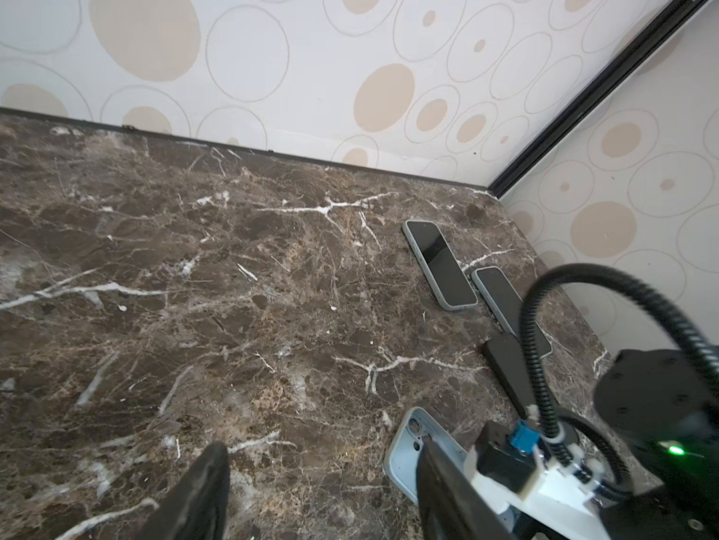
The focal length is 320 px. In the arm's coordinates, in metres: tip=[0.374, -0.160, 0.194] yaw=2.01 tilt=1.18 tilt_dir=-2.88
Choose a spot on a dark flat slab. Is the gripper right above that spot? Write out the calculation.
Dark flat slab: pixel (508, 369)
Spot straight below the gripper: (214, 519)
Gap right in the image ≈ 0.344 m
Gap up in the image ≈ 0.156 m
Image right, in the arm's axes = (cos(yaw), sin(yaw)) = (cos(2.01), sin(2.01)) = (-0.425, 0.905)
Image up, in the arm's axes = (-sin(yaw), cos(yaw)) = (-0.905, -0.425)
Move = gap right × image right + gap up × image up = 0.344 × (-0.425, 0.905) + 0.156 × (-0.905, -0.425) = (-0.287, 0.245) m
New position = tip + move = (0.374, -0.160) + (-0.287, 0.245) = (0.087, 0.085) m
Length of the move = √((-0.287)² + 0.245²) = 0.377 m
Lined up (within 0.02 m)? 0.377 ≥ 0.02, so no
